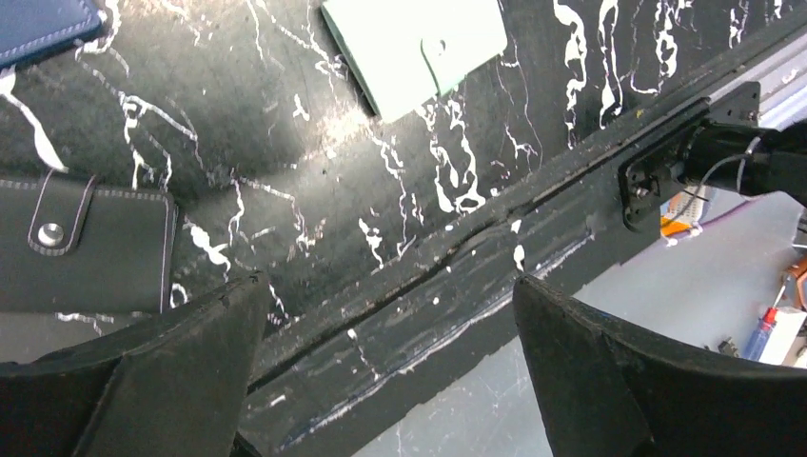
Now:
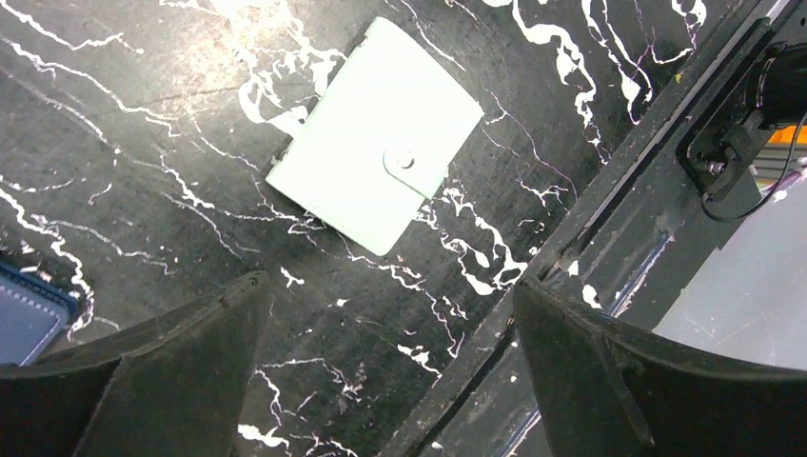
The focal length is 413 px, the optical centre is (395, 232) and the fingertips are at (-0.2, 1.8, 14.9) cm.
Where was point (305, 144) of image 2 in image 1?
out of view
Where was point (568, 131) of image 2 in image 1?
[554, 105]
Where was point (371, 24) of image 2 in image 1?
out of view
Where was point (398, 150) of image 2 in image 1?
[435, 38]
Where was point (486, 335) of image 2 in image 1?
[427, 255]
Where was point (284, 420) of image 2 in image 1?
[235, 241]
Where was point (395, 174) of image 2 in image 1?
[426, 54]
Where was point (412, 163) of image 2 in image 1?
[441, 53]
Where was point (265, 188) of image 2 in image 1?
[313, 15]
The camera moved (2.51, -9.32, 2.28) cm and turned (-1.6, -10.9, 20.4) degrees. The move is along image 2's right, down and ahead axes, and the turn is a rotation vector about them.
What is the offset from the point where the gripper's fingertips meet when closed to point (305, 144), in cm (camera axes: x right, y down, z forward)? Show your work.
Same point in image 1: out of view, so can't triangulate
Depth by eye ≈ 20.9 cm
Right of the camera = (x - centre x) * depth / focal length = (305 - 395) * 20.9 / 413 = -4.6 cm
Down from the camera = (y - centre y) * depth / focal length = (144 - 232) * 20.9 / 413 = -4.5 cm
Offset = (right, down, depth) - fingertips = (-4.6, -4.5, 20.9) - (-0.2, 1.8, 14.9) = (-4.4, -6.3, 6.0) cm
If I closed now, would that point be between the fingertips? no
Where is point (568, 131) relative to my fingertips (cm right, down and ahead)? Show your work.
Same point in image 1: (554, 105)
Lens distortion: small
Without the rotation = (554, 105) rotated by (1.6, 10.9, -20.4) degrees = (589, 14)
Disparity in y = 14 - 131 = -117 px
Pixels from centre = 14 - 232 = -218 px
Depth = (focal length * move down - pixels from centre * move ahead) / disparity = (413 * (-9.32) - (-218) * 2.28) / (-117) = (-3849.16 - (-497.04)) / (-117) = -3352.12 / (-117) = 28.7 cm
Right of the camera = (x - centre x) * depth / focal length = (568 - 395) * 28.7 / 413 = 12.0 cm
Down from the camera = (y - centre y) * depth / focal length = (131 - 232) * 28.7 / 413 = -7.0 cm
Offset = (right, down, depth) - fingertips = (12.0, -7.0, 28.7) - (-0.2, 1.8, 14.9) = (12.2, -8.8, 13.8) cm
If I closed now, would that point be between the fingertips? no
